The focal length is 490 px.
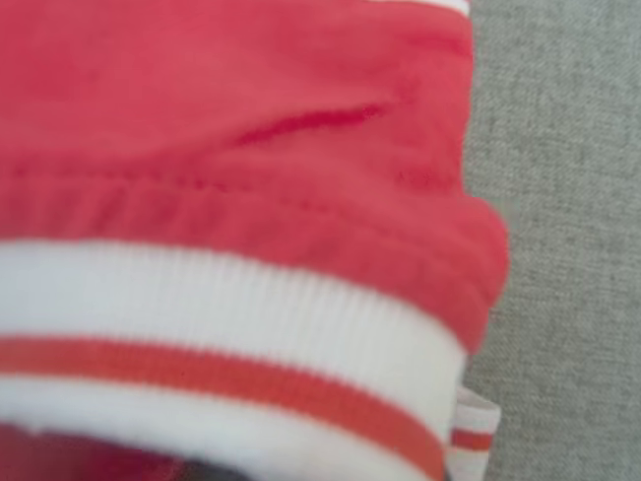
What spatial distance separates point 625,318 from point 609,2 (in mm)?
73

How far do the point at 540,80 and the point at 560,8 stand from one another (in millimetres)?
18

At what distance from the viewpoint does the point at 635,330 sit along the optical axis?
0.354 ft

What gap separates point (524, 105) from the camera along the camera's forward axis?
107 millimetres

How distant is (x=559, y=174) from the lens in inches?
4.21

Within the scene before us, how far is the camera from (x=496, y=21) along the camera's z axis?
10.7 cm

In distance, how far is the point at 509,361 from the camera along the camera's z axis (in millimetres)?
107

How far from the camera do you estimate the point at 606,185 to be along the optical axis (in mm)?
107

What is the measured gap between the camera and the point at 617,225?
10.7cm

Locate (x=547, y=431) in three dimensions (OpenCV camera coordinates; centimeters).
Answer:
(5.3, 4.4, 10.8)

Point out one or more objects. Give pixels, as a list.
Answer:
- white-and-red ribbed collar band [174,342]

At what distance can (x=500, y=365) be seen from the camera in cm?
10.7

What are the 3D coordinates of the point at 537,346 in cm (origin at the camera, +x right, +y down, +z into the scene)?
(5.0, 2.4, 10.7)
